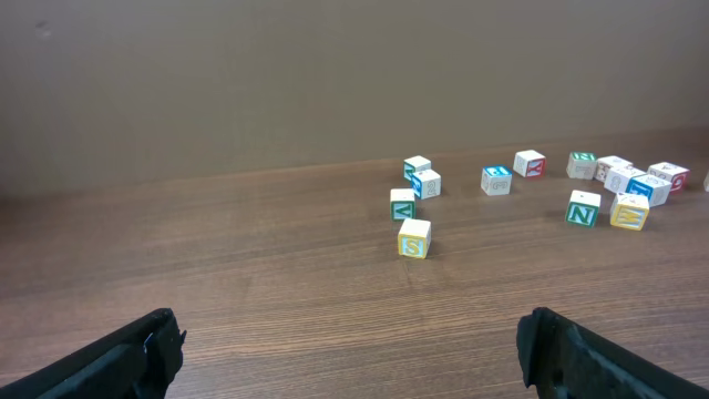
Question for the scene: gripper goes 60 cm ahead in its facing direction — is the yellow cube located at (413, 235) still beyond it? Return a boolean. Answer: False
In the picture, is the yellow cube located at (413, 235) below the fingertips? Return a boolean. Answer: False
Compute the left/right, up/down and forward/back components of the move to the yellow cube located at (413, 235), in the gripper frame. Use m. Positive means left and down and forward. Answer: -0.061, 0.127, 0.252
